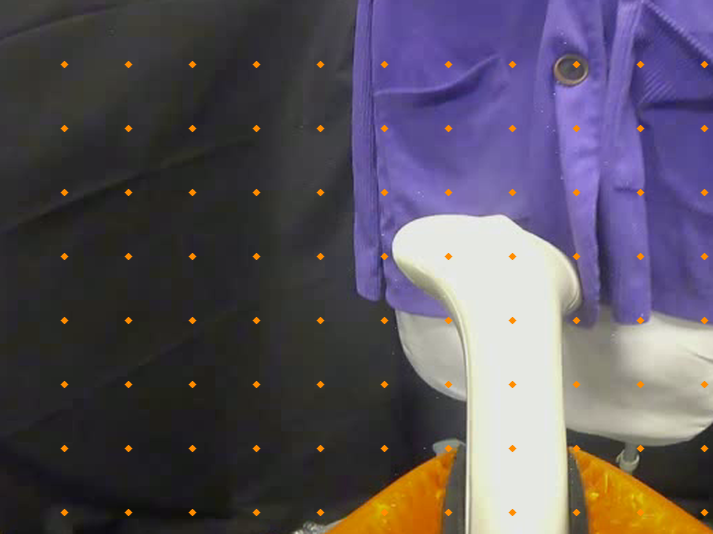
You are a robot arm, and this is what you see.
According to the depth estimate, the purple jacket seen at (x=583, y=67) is 0.22 m from the camera.
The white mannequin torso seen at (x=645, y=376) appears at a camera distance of 0.26 m.
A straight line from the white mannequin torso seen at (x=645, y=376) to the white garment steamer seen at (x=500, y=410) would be 0.22 m long.
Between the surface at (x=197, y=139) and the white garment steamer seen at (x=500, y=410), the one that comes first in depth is the white garment steamer seen at (x=500, y=410).
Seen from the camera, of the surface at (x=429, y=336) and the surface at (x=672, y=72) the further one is the surface at (x=429, y=336).
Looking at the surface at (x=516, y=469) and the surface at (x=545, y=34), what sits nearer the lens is the surface at (x=516, y=469).
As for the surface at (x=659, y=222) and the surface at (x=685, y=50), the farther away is the surface at (x=659, y=222).
